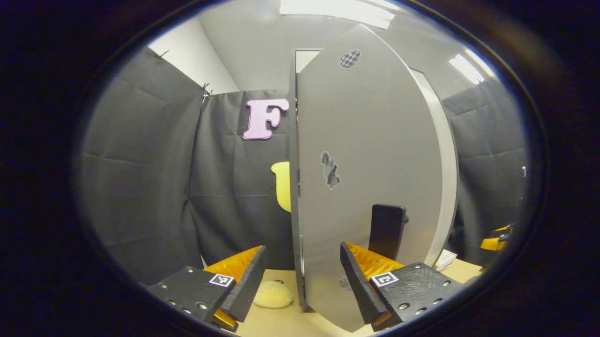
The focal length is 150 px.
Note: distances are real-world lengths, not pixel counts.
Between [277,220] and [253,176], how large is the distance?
302mm

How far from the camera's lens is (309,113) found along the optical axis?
289mm

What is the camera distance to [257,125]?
854mm

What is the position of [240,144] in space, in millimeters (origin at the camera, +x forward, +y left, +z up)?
(818, 346, 174)

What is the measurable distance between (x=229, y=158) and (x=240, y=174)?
12.6 centimetres

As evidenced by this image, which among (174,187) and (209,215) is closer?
(174,187)

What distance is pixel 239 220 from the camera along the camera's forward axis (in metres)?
0.73

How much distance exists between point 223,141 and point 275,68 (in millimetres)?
2054

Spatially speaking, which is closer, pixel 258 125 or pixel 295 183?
pixel 295 183

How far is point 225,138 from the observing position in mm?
808

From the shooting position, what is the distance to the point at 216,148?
0.78 meters

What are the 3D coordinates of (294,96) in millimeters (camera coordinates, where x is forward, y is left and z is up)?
(318, 14, 201)

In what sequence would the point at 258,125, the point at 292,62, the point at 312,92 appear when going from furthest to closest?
the point at 258,125 > the point at 292,62 > the point at 312,92

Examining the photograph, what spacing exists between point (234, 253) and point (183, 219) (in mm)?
365

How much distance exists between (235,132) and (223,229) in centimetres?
65.3

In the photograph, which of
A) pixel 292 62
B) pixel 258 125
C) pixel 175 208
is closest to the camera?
pixel 292 62

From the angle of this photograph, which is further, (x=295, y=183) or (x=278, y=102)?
(x=278, y=102)

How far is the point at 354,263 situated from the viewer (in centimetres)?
8.8

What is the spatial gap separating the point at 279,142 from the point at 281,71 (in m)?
2.07

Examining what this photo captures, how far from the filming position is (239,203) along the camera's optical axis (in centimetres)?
74.5

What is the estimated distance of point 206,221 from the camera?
0.68 meters

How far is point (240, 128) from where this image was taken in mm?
838

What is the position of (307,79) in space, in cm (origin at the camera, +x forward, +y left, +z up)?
(29.7, -1.8, 24.7)
